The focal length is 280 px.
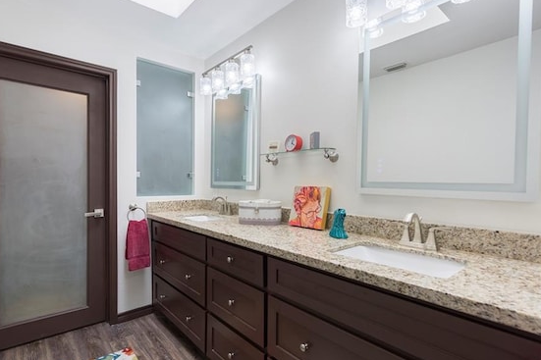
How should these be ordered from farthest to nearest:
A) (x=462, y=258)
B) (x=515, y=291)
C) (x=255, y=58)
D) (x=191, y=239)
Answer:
(x=255, y=58) → (x=191, y=239) → (x=462, y=258) → (x=515, y=291)

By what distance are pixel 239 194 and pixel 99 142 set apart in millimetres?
1232

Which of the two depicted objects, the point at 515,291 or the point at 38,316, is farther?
the point at 38,316

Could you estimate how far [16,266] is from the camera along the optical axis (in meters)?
1.91

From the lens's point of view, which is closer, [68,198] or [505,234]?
[505,234]

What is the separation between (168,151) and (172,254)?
1.05 meters

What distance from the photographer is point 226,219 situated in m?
2.20

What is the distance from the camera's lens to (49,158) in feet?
6.69

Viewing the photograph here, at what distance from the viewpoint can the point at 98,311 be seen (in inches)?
87.9

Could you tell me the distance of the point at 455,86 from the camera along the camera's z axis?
1.27 meters

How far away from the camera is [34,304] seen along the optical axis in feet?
6.51

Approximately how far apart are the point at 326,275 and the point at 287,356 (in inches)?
17.9

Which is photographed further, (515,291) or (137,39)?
(137,39)

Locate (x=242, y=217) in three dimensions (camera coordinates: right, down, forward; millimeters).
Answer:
(-201, 260, 1911)

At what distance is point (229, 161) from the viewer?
2526 millimetres

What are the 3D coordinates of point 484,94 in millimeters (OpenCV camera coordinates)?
(874, -348, 1194)

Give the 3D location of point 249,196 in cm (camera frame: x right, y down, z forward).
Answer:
(-18, 14, 232)

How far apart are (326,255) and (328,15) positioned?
1479 millimetres

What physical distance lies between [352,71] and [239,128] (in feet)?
3.62

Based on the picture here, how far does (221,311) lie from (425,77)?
1605 mm

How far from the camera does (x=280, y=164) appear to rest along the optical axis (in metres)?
2.07

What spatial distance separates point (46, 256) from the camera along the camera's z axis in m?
2.03

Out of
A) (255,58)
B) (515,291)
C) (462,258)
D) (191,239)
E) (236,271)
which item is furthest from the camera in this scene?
(255,58)
